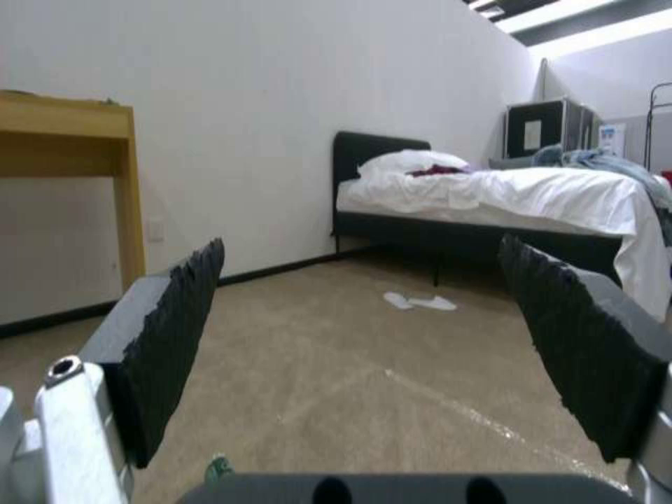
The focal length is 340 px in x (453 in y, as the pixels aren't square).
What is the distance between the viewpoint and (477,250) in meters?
2.044

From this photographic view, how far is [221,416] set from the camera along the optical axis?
41.25 inches

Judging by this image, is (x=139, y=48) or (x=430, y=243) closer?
(x=139, y=48)

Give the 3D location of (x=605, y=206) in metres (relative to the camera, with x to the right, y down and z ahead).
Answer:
(1.219, -0.159, 1.550)

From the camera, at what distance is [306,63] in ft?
8.488

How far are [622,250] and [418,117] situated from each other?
7.719ft

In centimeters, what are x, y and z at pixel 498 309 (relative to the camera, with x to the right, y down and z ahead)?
(86.6, 23.0, 183.4)

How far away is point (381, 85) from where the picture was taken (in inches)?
123.86

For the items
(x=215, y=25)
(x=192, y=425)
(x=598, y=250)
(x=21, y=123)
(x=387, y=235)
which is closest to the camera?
(x=192, y=425)

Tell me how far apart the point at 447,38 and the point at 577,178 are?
8.611 ft

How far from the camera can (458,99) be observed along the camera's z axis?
159.25 inches

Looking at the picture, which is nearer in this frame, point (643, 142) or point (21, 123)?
point (21, 123)

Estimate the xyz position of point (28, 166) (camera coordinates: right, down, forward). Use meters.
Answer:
(-1.392, -0.292, 1.531)

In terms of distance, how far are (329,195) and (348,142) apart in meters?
0.379

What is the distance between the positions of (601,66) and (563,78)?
0.485 m

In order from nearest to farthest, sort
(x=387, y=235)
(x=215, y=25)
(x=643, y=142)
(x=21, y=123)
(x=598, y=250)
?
(x=21, y=123)
(x=598, y=250)
(x=215, y=25)
(x=387, y=235)
(x=643, y=142)

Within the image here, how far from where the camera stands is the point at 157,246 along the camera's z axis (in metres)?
2.005

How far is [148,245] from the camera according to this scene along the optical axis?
196.8 centimetres

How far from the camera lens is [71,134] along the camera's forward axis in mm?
1407

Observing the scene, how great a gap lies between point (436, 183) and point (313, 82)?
114.9cm

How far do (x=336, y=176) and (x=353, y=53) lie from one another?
0.795 m

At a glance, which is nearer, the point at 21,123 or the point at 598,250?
the point at 21,123

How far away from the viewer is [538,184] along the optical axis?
173.0cm
